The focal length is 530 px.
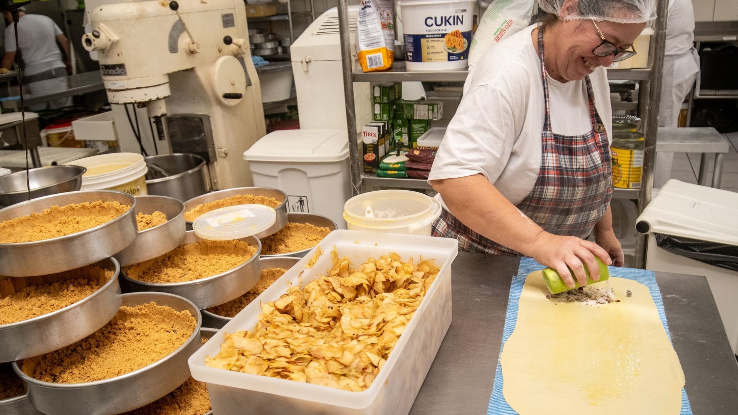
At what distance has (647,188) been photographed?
2.21 m

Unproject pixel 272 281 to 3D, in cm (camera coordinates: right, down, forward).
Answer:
(-28, 21, 153)

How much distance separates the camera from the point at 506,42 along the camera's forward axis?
139 centimetres

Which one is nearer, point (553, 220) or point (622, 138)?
point (553, 220)

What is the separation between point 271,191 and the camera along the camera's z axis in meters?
1.85

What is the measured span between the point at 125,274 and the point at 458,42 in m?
1.58

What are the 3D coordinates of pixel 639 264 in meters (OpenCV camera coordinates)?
(1.16, 0.25, 2.28)

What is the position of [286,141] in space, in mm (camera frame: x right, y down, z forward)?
(-415, -334, 2688)

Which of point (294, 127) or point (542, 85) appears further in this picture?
point (294, 127)

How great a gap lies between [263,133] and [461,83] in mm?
1132

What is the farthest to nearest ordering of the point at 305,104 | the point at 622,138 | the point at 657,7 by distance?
1. the point at 305,104
2. the point at 622,138
3. the point at 657,7

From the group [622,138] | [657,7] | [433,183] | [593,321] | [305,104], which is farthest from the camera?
[305,104]

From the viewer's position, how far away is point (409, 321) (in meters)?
0.85

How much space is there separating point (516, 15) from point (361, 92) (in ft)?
2.88

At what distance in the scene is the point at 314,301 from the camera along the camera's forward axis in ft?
3.16

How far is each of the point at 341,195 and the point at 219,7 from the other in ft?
3.53

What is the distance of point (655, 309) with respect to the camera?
44.6 inches

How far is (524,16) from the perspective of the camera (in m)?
2.12

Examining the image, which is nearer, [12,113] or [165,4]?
[165,4]

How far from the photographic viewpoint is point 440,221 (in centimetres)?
165

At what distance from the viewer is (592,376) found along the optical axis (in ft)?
3.05

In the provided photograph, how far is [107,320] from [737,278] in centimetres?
210

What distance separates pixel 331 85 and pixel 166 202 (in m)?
1.44
